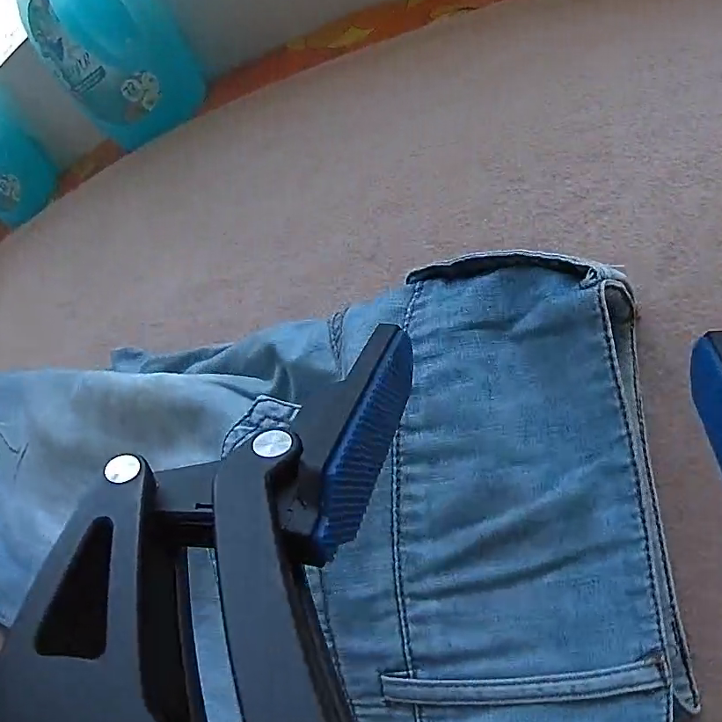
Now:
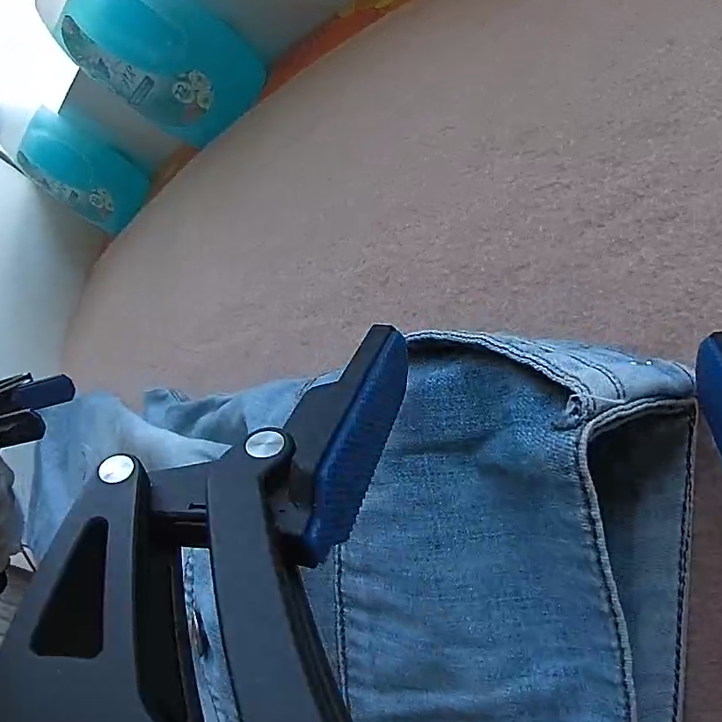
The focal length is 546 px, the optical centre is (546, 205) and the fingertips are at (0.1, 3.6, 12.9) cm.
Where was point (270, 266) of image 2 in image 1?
[245, 250]
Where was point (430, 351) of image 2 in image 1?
[464, 274]
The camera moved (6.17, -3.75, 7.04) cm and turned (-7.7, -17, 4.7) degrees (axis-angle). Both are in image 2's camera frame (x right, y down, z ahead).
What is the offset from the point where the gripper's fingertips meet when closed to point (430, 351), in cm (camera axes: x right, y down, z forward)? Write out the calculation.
In image 1: (464, 274)
Lens distortion: small
Without the rotation = (464, 274) rotated by (7.7, 17, -4.7) degrees = (630, 200)
Shift in x = 630 - 430 = 200 px
Pixels from centre = 630 - 546 = 84 px
Depth = (focal length * move right - pixels from centre * move ahead) / shift = (546 * 6.17 - 84 * 7.04) / 200 = (3368.82 - 591.36) / 200 = 2777.46 / 200 = 13.9 cm
Right of the camera: about -3.1 cm
Down from the camera: about 3.9 cm
From the fingertips = (right, down, depth) - fingertips = (-3.1, 3.9, 13.9) - (0.1, 3.6, 12.9) = (-3.2, 0.3, 1.0) cm
Would closing now pinch that exact spot? maybe
